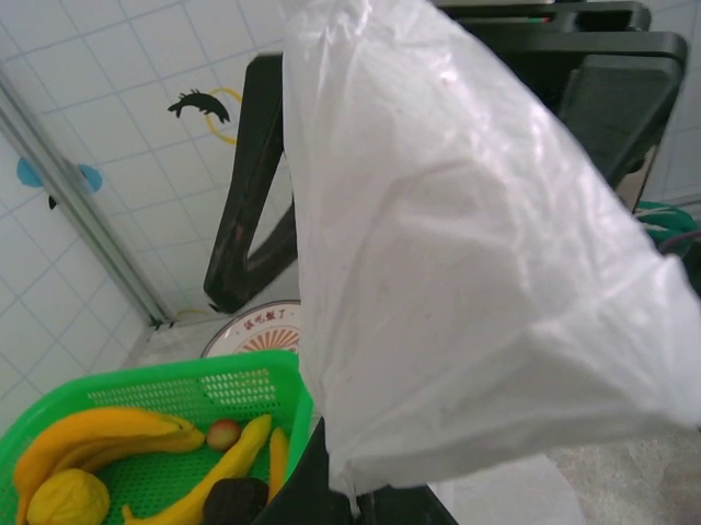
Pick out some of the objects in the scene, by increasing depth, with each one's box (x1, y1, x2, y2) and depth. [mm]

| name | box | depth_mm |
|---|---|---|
| yellow lemon | [27, 469, 110, 525] | 442 |
| yellow banana | [122, 415, 272, 525] | 449 |
| yellow banana | [13, 407, 192, 525] | 454 |
| yellow banana | [267, 428, 289, 503] | 461 |
| small brown round fruit | [206, 419, 241, 452] | 483 |
| yellow banana | [79, 429, 206, 474] | 498 |
| green plastic basket | [0, 350, 312, 525] | 499 |
| white decorated plate | [203, 301, 300, 358] | 660 |

